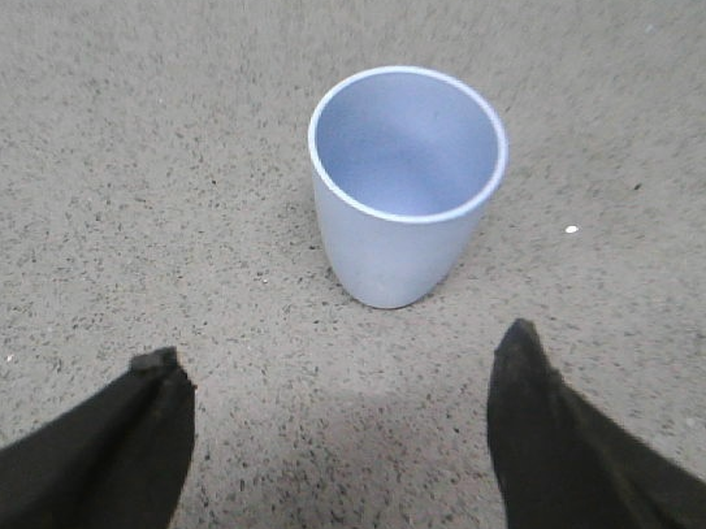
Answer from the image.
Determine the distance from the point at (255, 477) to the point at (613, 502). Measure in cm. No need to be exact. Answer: 23 cm
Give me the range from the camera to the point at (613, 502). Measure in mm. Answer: 77 mm
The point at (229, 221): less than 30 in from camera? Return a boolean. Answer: True
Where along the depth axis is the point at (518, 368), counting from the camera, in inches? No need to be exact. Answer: 4 in
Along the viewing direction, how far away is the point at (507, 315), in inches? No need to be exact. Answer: 13 in
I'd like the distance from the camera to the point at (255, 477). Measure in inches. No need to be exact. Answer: 11 in
